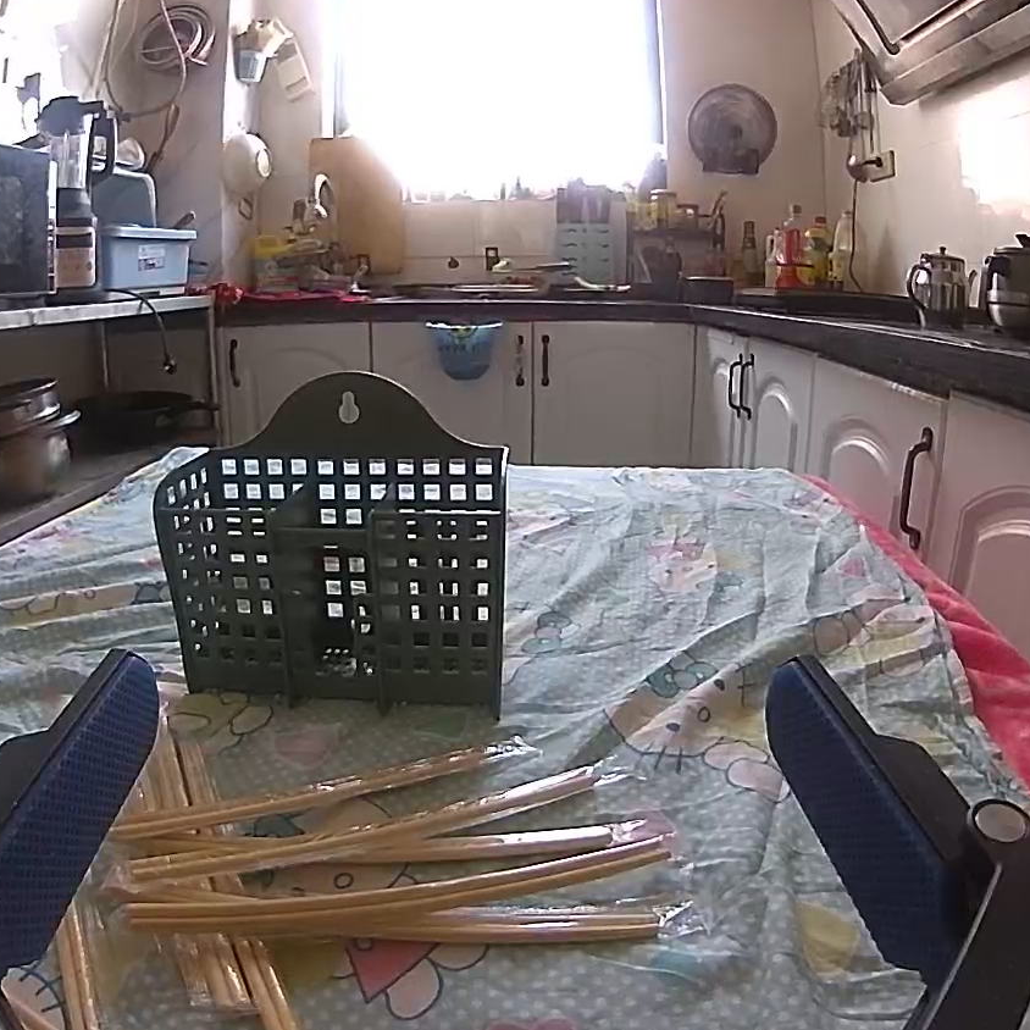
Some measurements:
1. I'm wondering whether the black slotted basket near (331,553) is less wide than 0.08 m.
No
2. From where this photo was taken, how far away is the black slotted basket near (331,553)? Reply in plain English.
0.357 m or so.
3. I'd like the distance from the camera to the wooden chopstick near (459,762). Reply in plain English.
0.318 m or so.
